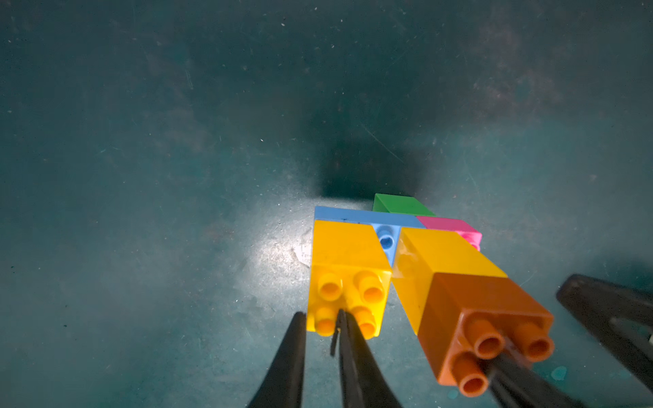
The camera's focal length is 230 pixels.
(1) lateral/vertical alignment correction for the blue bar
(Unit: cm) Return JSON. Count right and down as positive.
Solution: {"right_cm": 1.7, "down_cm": -2.0}
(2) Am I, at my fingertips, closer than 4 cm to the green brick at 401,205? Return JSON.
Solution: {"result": false}
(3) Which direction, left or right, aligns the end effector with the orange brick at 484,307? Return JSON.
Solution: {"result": "right"}
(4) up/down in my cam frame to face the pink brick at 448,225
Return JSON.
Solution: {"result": "up"}
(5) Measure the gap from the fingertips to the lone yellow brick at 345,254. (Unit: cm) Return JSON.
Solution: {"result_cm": 3.0}
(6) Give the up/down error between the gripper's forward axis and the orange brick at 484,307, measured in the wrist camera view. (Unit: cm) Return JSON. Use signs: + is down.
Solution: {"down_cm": -2.6}
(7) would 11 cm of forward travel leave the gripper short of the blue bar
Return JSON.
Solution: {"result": false}
